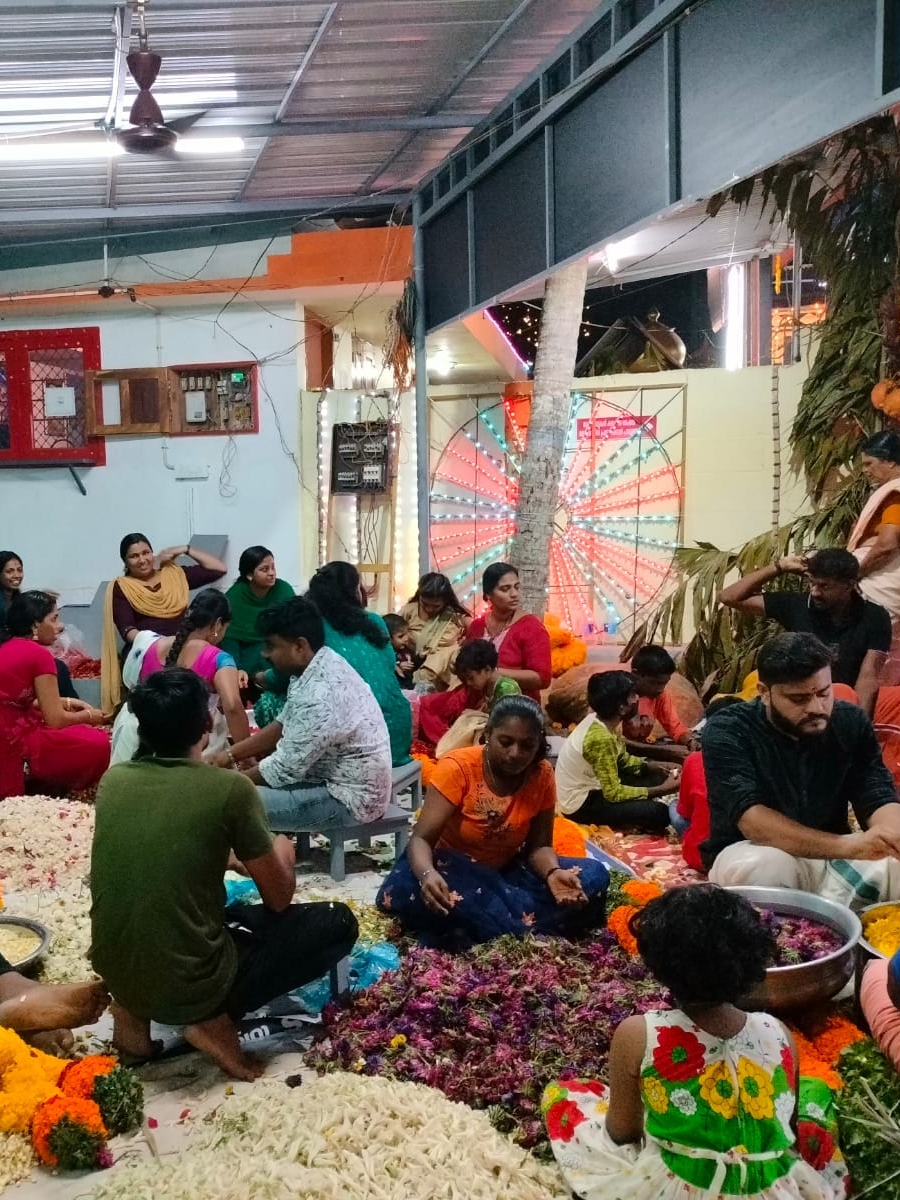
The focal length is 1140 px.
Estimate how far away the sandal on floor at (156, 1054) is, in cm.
373.2
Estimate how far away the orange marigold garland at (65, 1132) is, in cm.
310.2
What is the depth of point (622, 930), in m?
4.20
